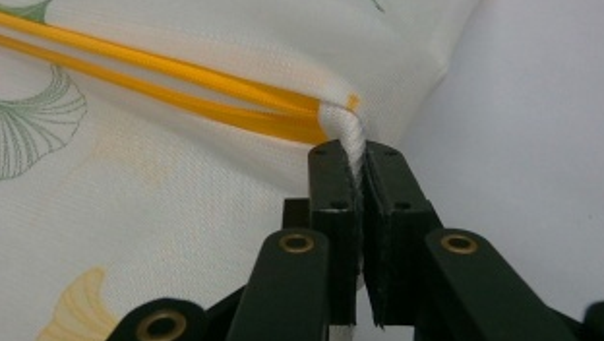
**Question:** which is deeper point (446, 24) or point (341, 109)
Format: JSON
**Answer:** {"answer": "point (446, 24)"}

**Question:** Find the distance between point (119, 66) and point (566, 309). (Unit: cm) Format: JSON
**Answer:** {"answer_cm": 19.0}

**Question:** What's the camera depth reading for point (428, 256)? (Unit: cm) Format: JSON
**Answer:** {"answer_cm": 6.8}

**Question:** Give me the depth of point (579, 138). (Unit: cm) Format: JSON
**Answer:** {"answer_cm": 18.9}

